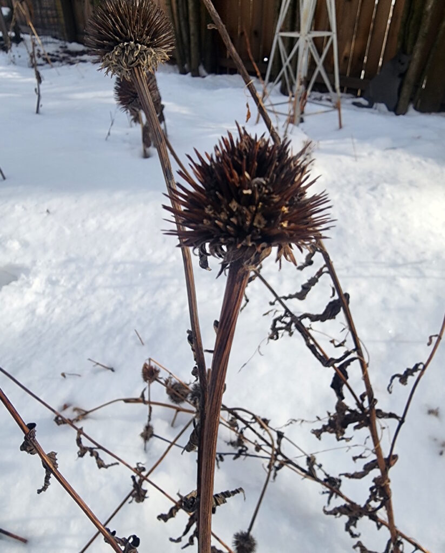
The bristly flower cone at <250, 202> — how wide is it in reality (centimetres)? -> Approximately 3.7 centimetres.
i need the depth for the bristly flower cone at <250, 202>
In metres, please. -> Its depth is about 0.133 metres.
